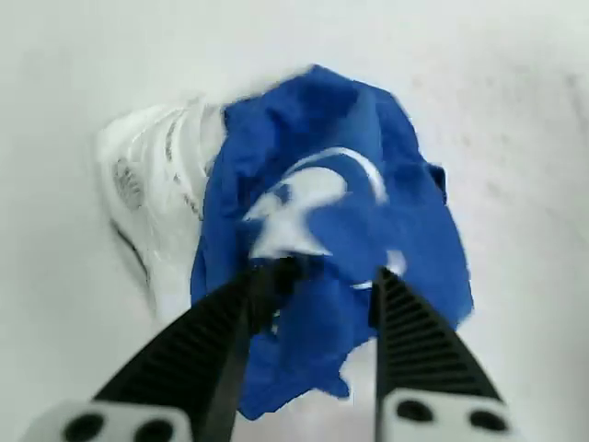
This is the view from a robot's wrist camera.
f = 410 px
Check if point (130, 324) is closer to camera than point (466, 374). no
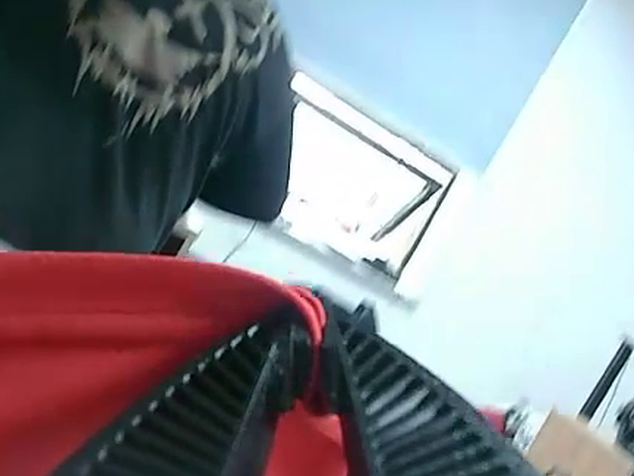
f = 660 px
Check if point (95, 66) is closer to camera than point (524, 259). yes
